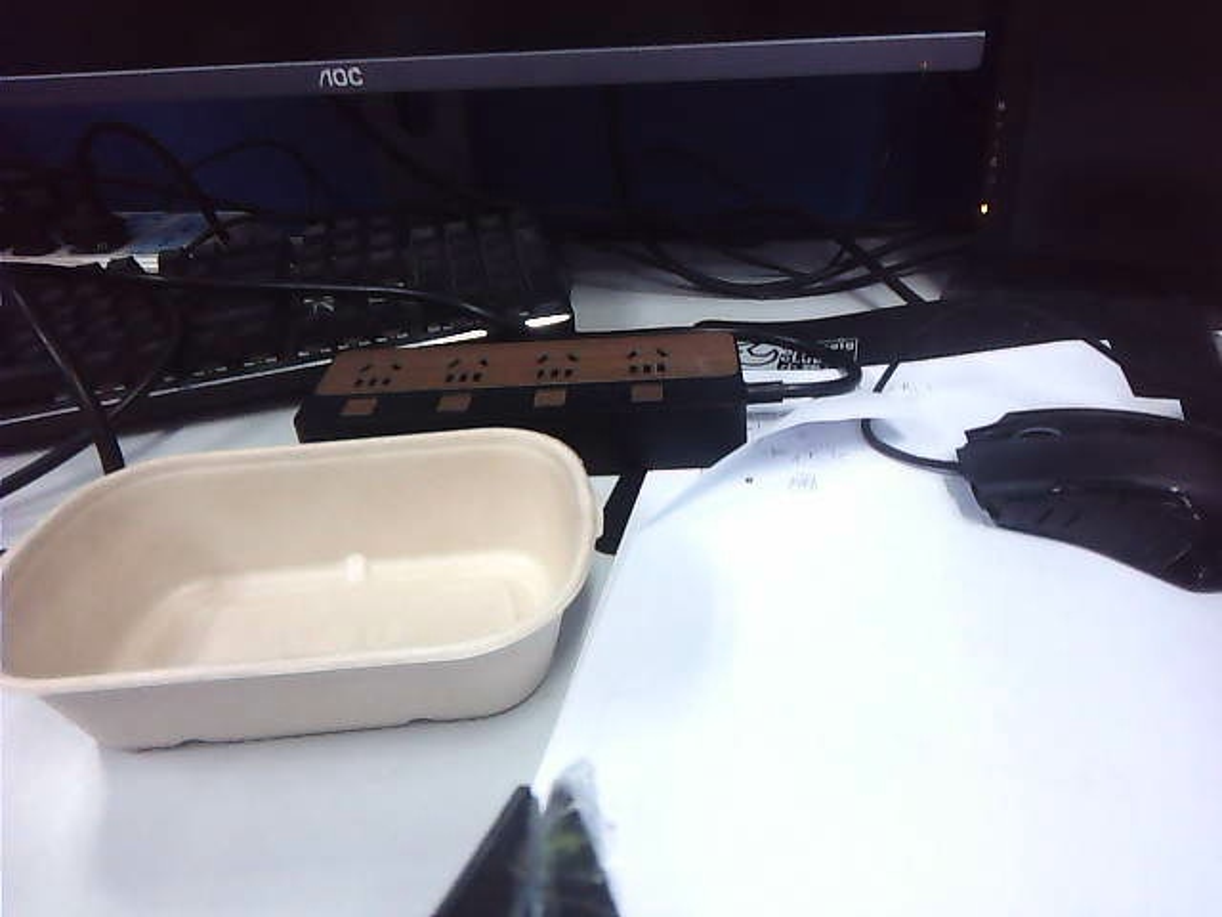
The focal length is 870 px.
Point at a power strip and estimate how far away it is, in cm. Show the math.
Location: (638, 402)
Endpoints: (296, 420), (746, 397)
Apparent span = √((746 − 296)² + (420 − 397)²) = 451 px
Physical span ≈ 19.3 cm
Depth = focal length × physical span ÷ apparent span = 870 × 19.3 ÷ 451 = 37.2 cm
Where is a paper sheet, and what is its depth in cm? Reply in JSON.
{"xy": [854, 698], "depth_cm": 26.8}
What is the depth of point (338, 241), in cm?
49.7
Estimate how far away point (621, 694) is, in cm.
27.4
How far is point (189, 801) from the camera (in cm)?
25.2
